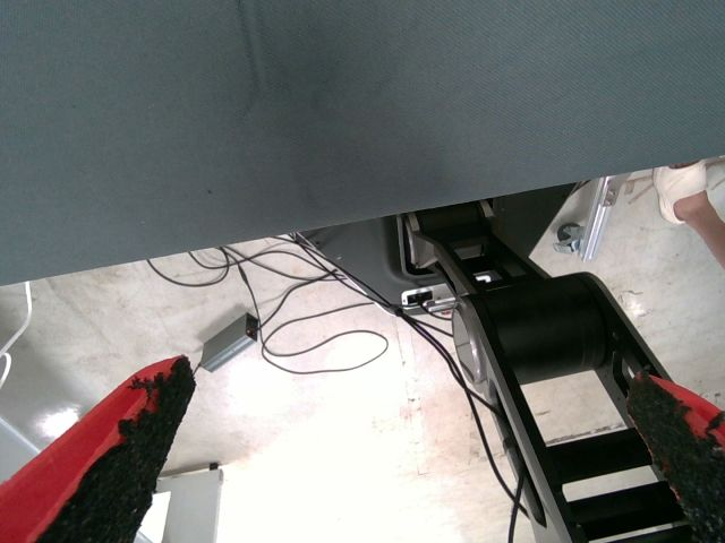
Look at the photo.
<question>For my depth test, please say which of the small grey box at 230,342 and the surface at 41,29 is the farther object. Reply in plain English.</question>
<answer>The small grey box at 230,342 is deeper.</answer>
<question>Is it more than 2.9 metres from the camera to the surface at 418,391? Write 1 for yes and 0 for no.</question>
<answer>0</answer>
<question>How far away from the viewer does the surface at 267,320 sit? Reply in plain English.</question>
<answer>1.37 metres, roughly.</answer>
<question>Measured from the camera, is the surface at 276,332 farther than the surface at 608,126? Write 1 for yes and 0 for no.</question>
<answer>1</answer>
<question>Looking at this photo, what's the depth of the surface at 247,281? Reply in plain English.</question>
<answer>Depth: 1.27 metres.</answer>
